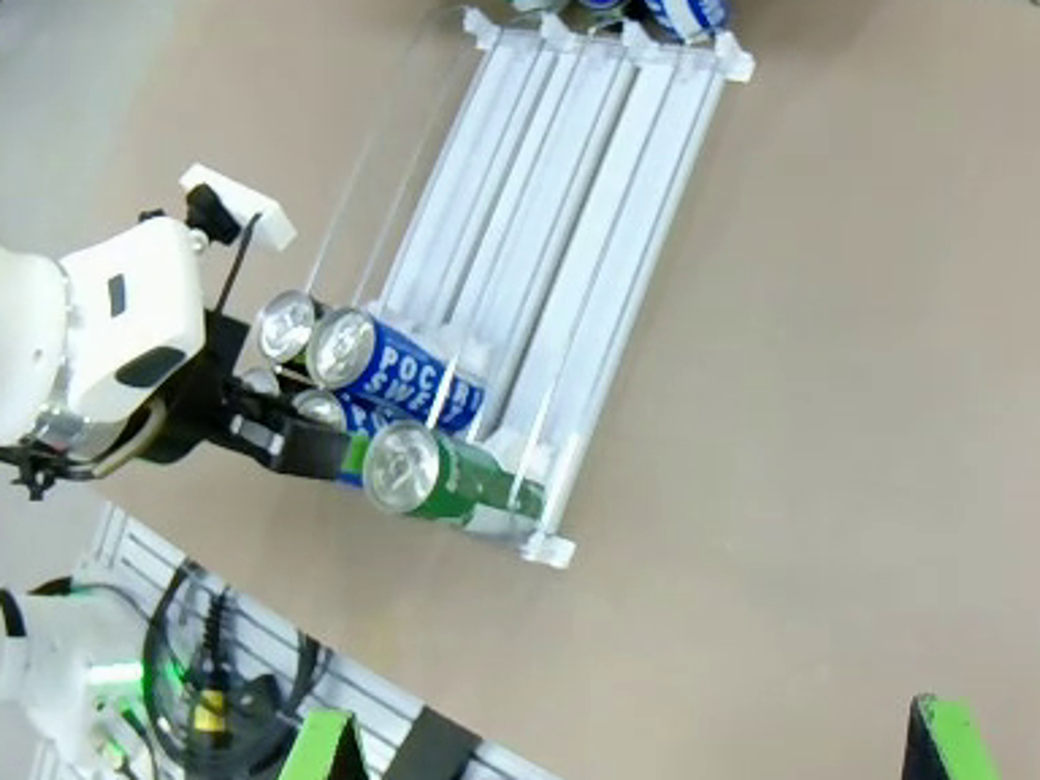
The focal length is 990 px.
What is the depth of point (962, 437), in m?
0.566
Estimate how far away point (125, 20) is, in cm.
257.2
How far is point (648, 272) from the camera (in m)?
0.662
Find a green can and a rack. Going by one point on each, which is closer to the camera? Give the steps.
Green can: pixel (429, 475), depth ≈ 53.0 cm
Rack: pixel (521, 269), depth ≈ 69.9 cm
Depths: 53.0 < 69.9
Closer: green can
